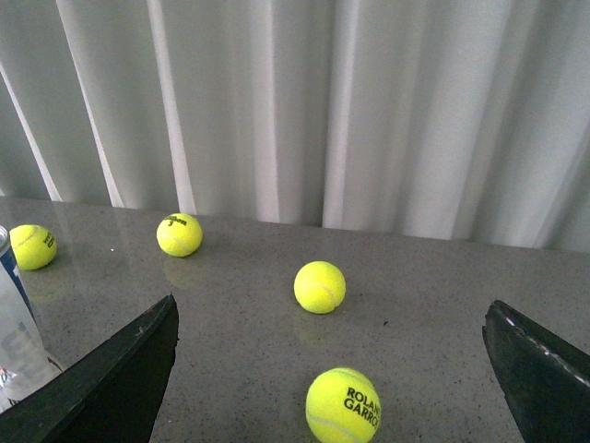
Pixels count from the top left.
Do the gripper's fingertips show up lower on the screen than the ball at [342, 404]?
no
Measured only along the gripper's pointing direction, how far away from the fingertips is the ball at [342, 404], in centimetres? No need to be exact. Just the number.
11
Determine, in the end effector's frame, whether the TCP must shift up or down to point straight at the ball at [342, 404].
down
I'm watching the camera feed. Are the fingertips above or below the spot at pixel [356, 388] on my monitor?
above
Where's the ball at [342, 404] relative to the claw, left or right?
right
